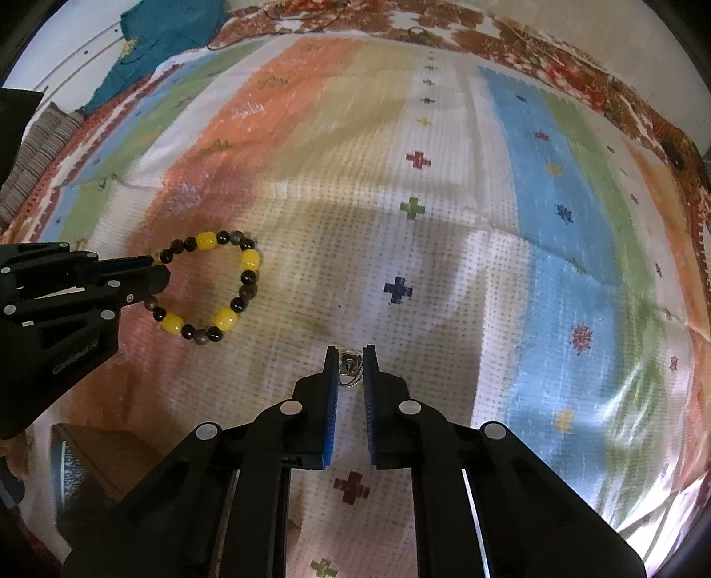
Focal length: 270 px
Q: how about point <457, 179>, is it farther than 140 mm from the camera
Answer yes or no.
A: Yes.
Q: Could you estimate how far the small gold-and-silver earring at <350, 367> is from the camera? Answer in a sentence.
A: The camera is 134 mm from the small gold-and-silver earring at <350, 367>.
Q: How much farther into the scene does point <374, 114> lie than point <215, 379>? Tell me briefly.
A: Approximately 82 mm.
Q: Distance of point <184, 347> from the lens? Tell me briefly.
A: Somewhere near 147 mm.
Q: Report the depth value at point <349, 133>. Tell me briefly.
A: About 208 mm from the camera.
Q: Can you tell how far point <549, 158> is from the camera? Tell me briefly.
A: 210 mm from the camera.
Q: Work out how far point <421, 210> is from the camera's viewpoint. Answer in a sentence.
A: I'd estimate 172 mm.
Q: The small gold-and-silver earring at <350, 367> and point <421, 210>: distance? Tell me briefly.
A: About 109 mm, straight-line.
